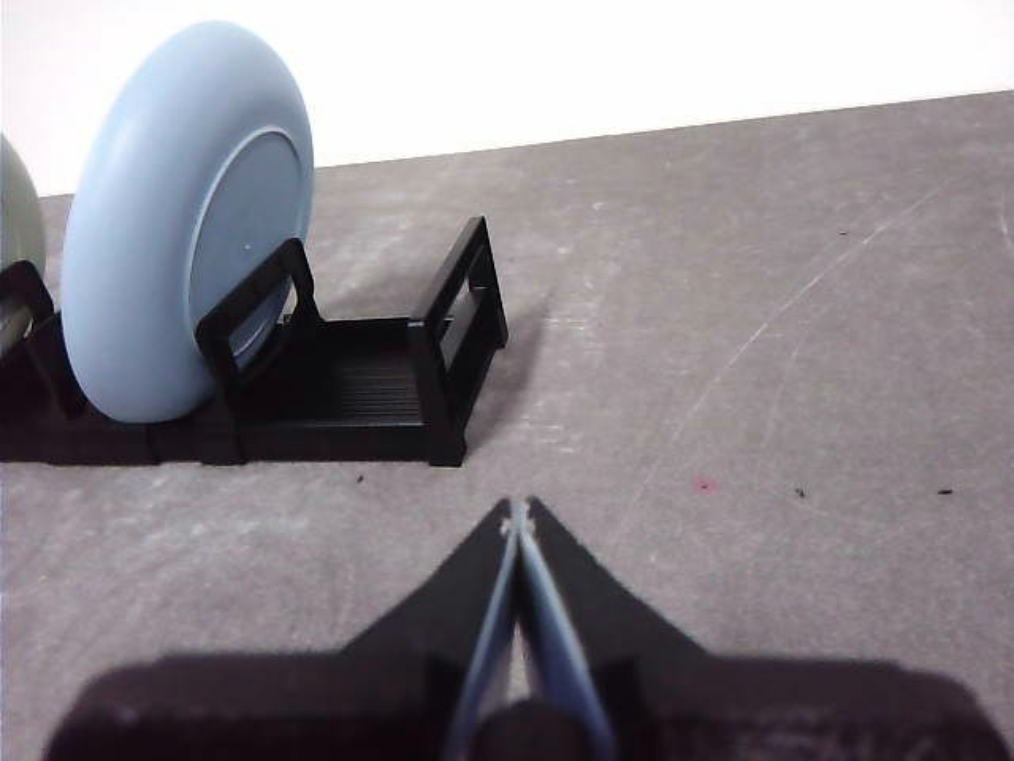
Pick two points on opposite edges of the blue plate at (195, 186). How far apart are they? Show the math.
True span ≈ 17.1 cm
Edges: (81, 384), (276, 58)
Span in the image = sqrt((276 - 81)^2 + (384 - 58)^2) = 380 px
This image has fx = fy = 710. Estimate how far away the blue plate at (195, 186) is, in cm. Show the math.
Depth = focal length * true span / span in the image = 710 * 17.1 / 380 = 32.0 cm
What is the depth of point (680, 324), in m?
0.412
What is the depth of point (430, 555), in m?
0.294
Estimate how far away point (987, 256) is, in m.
0.416
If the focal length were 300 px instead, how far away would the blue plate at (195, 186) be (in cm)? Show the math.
Depth = focal length * true span / span in the image = 300 * 17.1 / 380 = 13.5 cm
